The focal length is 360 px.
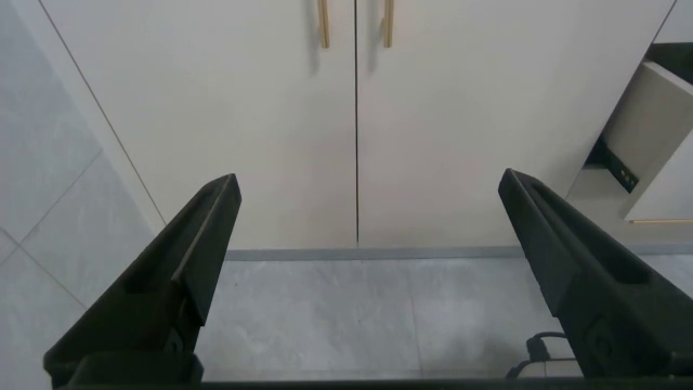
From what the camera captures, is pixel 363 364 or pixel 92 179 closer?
pixel 92 179

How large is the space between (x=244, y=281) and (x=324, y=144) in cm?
42.0

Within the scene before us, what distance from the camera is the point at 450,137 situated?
0.569 meters

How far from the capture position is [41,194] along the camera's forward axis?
450mm

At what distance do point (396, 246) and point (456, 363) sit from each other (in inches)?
10.24

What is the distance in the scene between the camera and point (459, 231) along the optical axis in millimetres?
734

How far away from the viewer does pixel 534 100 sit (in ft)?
1.729

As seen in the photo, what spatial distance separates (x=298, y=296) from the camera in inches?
30.97

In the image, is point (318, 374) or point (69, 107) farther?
point (318, 374)

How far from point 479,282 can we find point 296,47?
2.124 feet

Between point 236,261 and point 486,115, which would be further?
point 236,261

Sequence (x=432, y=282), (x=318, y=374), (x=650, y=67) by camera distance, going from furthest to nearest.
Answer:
(x=432, y=282) → (x=318, y=374) → (x=650, y=67)

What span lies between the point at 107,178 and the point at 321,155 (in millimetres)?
358

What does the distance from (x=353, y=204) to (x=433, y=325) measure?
32.0 centimetres

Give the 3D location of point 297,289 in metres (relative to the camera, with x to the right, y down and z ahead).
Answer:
(-0.111, 0.207, 0.796)

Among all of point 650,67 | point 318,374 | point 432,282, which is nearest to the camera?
point 650,67

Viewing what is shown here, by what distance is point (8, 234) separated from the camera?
40.6 cm

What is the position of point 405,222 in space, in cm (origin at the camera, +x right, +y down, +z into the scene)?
(12.1, 4.8, 71.1)

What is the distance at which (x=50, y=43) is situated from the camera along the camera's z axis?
0.452 m

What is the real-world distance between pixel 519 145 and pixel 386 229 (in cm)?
29.3

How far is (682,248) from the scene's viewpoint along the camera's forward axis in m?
0.831

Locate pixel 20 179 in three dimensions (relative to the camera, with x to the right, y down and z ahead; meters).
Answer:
(-0.401, -0.024, 0.422)

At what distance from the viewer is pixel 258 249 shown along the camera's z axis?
76.2 centimetres
